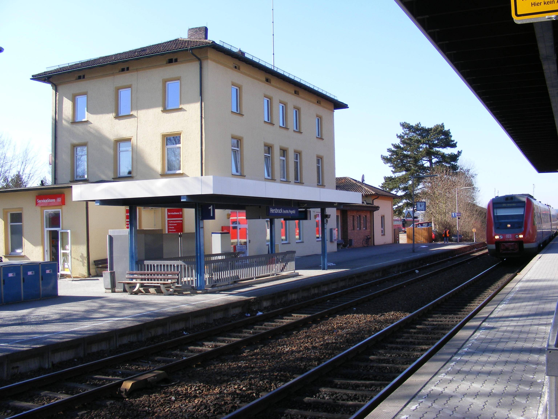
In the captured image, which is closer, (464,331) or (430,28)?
(430,28)

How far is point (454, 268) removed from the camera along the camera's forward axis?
22719mm

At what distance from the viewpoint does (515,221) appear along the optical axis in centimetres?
2270

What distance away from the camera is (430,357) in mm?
6891

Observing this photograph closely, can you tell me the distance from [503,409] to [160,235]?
532 inches

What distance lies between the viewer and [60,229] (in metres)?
20.7

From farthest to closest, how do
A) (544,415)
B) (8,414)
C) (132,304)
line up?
1. (132,304)
2. (8,414)
3. (544,415)

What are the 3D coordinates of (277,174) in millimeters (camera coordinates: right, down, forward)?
(-62, -1864, 26438)

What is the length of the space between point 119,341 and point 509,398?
6.39 meters

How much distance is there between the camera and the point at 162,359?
25.6ft

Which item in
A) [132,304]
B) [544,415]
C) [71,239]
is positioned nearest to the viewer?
[544,415]

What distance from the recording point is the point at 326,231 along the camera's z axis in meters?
31.0

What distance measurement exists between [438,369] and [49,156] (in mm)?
24211

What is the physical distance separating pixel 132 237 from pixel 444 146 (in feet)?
179

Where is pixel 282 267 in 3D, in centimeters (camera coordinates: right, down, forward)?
(12, 213, 1855)

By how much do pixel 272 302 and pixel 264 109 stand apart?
47.6 feet

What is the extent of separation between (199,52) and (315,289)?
12.1 m

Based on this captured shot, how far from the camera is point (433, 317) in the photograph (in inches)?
429

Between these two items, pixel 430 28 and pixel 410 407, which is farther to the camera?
pixel 430 28

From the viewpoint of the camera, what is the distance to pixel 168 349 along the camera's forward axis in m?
8.52

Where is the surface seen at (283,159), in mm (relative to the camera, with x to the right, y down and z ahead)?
(253, -2704, 27375)

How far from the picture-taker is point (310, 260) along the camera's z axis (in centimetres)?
2573

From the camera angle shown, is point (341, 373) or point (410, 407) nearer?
point (410, 407)
